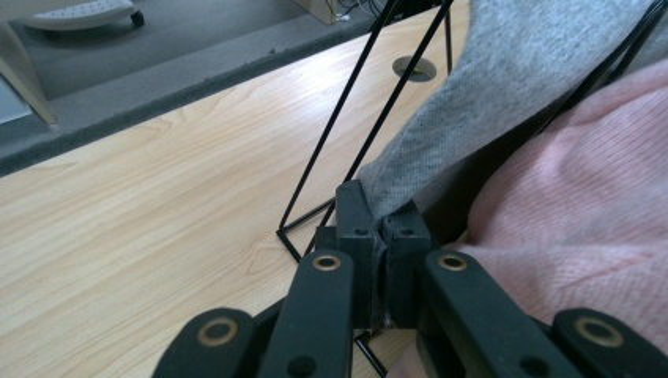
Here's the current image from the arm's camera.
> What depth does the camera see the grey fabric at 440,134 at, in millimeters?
87 mm.
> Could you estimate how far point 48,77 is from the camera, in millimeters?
1252 mm.
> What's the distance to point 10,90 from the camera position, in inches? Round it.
39 in.
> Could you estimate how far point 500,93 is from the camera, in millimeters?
81 mm.
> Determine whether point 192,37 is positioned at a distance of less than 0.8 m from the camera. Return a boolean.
False
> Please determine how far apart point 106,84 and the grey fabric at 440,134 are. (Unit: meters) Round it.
1.49 m.
